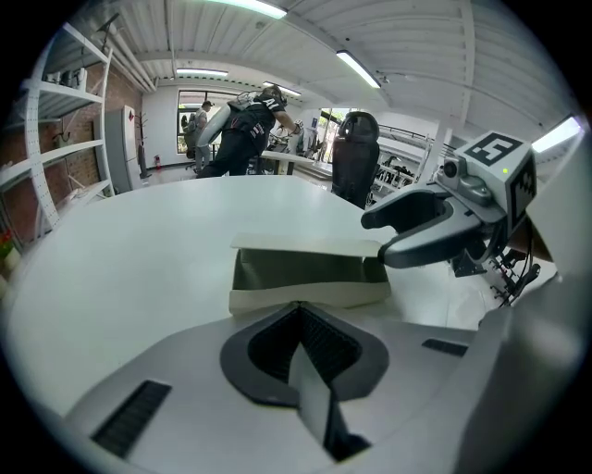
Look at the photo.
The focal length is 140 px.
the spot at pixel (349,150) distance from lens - 74.2 cm
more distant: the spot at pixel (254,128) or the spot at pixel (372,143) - The spot at pixel (254,128)
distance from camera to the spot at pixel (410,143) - 254.6 cm
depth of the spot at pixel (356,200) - 79.7 cm
